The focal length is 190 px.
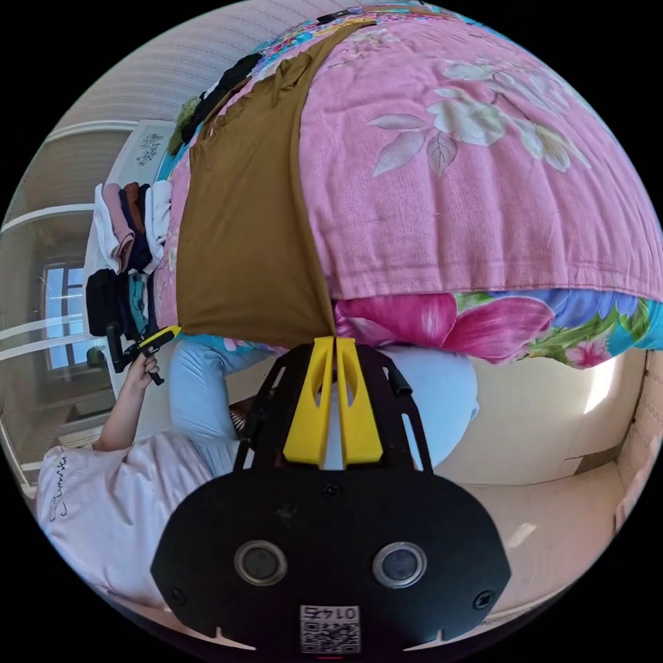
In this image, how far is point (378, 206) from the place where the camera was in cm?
12.5

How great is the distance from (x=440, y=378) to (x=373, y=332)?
76 millimetres

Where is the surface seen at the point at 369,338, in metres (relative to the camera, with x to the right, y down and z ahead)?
(0.040, 0.000, 0.188)

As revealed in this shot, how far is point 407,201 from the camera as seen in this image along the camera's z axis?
11.5cm

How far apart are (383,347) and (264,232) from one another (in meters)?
0.178

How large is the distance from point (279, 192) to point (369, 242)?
119mm

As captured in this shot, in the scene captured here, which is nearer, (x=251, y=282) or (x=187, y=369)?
(x=251, y=282)

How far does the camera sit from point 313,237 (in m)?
0.157

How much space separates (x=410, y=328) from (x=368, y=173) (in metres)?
0.133

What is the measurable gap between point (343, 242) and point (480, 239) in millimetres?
102

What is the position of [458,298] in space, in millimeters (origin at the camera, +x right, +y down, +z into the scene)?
(97, -30, 125)

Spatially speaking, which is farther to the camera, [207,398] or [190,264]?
[207,398]

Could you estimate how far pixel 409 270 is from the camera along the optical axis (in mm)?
132

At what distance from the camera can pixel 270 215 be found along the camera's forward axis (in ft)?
0.591

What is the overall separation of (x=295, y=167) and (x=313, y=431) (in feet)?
0.707

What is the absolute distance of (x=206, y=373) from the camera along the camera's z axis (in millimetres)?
466

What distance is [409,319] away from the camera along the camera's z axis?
150 millimetres

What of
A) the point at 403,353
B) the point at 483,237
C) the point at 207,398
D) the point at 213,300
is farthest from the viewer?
the point at 207,398

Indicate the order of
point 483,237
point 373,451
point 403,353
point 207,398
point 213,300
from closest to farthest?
point 373,451 → point 483,237 → point 403,353 → point 213,300 → point 207,398

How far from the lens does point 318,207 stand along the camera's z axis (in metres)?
0.145

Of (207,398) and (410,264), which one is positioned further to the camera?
(207,398)

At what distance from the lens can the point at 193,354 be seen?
0.479 metres

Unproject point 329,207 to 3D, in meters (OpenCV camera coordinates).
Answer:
(0.001, -0.109, 0.141)
